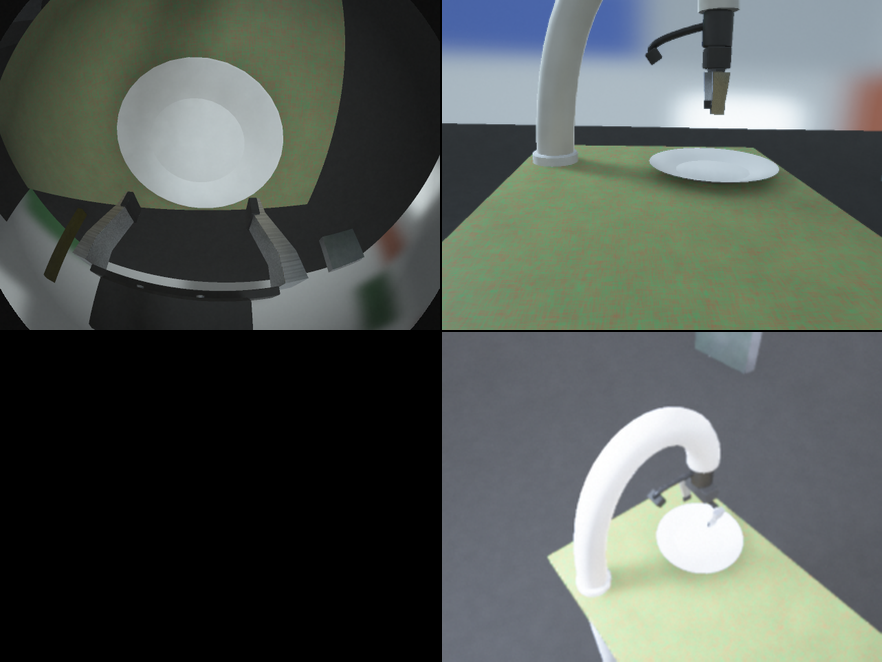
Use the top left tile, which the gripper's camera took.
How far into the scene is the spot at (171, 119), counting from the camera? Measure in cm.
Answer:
roughly 20.3 centimetres
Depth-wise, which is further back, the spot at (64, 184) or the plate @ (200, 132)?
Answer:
the spot at (64, 184)
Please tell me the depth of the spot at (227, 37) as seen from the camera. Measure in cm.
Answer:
roughly 14.1 centimetres
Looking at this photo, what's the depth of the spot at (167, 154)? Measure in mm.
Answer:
roughly 237 millimetres
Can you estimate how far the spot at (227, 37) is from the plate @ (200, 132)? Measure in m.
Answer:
roughly 0.133 metres
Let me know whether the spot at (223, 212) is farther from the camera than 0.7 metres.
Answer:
yes
